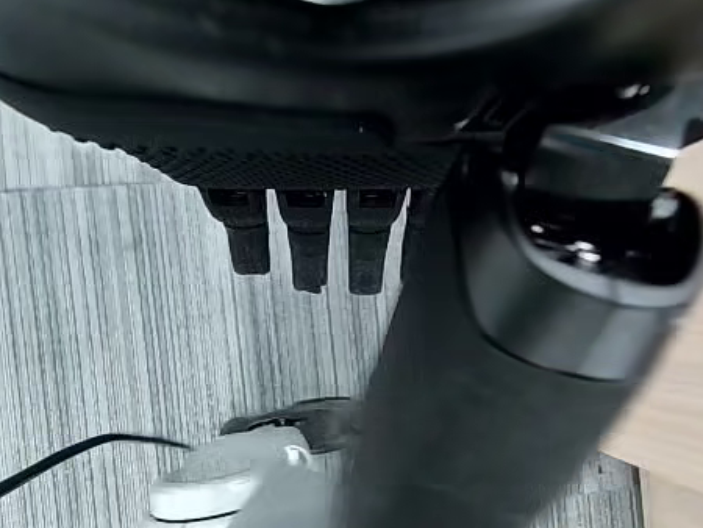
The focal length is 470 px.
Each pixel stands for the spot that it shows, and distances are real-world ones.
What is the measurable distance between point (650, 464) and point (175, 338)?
0.64m

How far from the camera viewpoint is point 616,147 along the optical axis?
0.05 metres

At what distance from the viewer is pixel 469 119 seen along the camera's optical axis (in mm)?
59

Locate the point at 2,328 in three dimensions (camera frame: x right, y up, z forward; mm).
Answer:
(-394, -73, 532)

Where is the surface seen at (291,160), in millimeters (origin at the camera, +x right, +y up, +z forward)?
(-10, 17, 80)

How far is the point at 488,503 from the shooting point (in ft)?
0.24

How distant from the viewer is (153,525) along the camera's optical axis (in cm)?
29.0

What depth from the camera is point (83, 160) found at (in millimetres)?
552

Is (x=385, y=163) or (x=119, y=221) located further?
(x=119, y=221)

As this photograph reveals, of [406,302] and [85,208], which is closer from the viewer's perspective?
[406,302]

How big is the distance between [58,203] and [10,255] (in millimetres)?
78

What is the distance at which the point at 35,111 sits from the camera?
6.1 cm

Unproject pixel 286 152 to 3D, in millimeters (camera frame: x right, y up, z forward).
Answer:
(-10, 17, 74)

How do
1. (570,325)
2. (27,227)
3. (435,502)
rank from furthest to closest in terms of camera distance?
(27,227)
(435,502)
(570,325)

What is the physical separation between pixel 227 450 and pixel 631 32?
33.2 centimetres

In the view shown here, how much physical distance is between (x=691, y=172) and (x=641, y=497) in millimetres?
422

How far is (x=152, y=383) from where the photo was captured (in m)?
0.55

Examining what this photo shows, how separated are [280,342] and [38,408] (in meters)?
0.28

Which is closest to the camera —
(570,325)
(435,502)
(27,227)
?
(570,325)

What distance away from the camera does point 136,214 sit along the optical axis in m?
0.56

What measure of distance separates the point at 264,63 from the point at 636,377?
0.197 feet

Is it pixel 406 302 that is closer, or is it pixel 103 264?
pixel 406 302

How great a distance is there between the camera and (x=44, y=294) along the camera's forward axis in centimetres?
54.0
